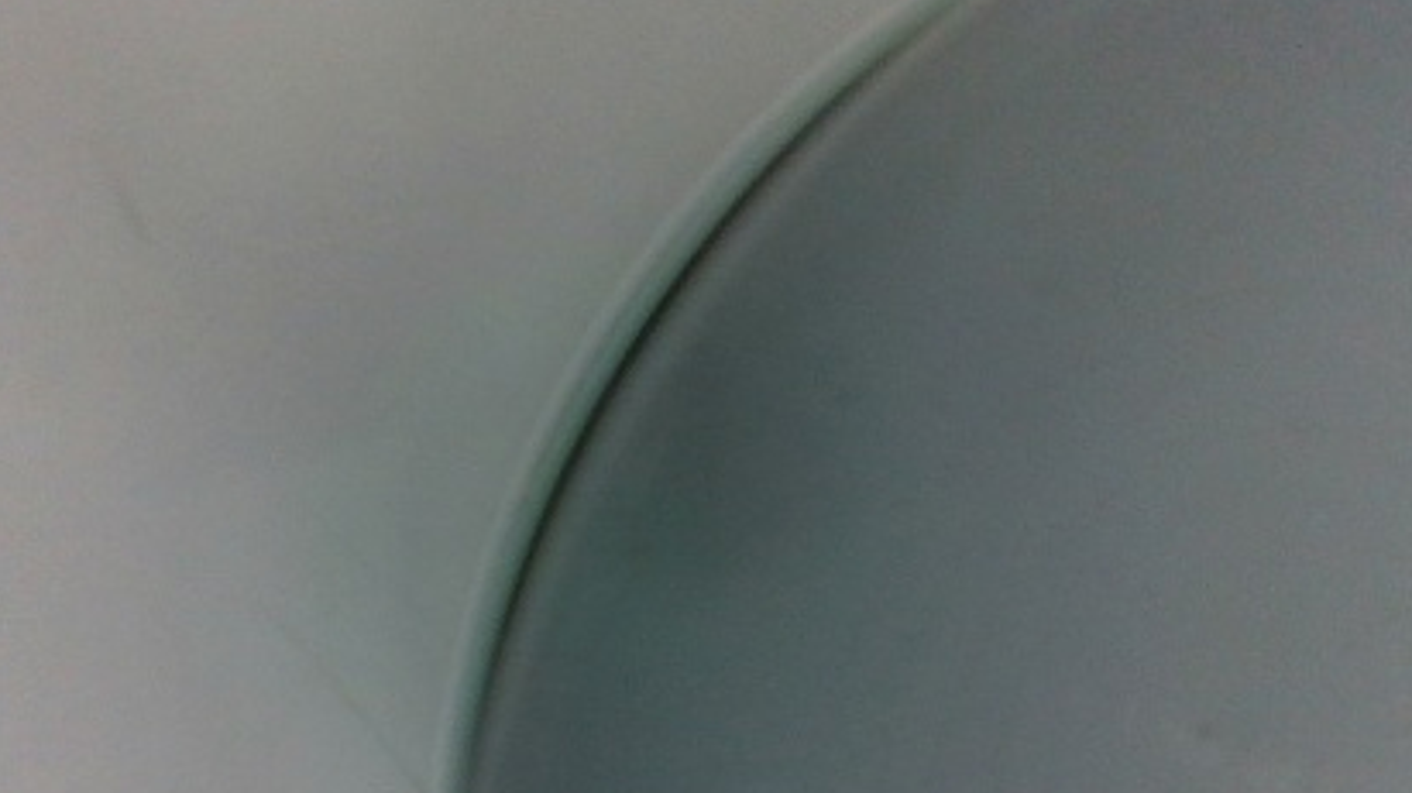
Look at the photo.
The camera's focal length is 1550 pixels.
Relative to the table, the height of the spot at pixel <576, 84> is 0.00 m.
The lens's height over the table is 0.16 m.
